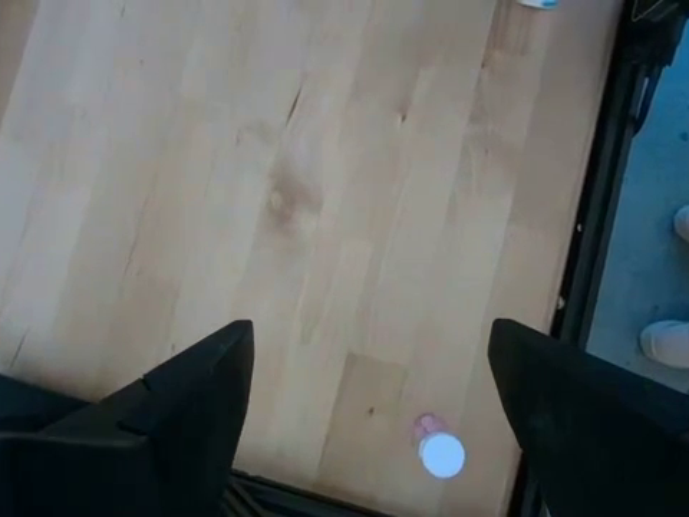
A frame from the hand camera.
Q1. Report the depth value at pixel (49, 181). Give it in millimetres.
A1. About 377 mm

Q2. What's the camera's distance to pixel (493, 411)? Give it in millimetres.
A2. About 360 mm

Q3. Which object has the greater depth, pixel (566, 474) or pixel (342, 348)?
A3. Pixel (342, 348)

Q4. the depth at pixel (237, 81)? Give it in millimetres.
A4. About 382 mm

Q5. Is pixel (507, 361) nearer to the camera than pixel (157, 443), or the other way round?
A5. Pixel (157, 443)

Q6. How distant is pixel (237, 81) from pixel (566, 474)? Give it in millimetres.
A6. About 377 mm

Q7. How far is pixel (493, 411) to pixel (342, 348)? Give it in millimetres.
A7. About 125 mm

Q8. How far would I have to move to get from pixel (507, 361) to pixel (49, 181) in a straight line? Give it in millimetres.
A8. About 407 mm

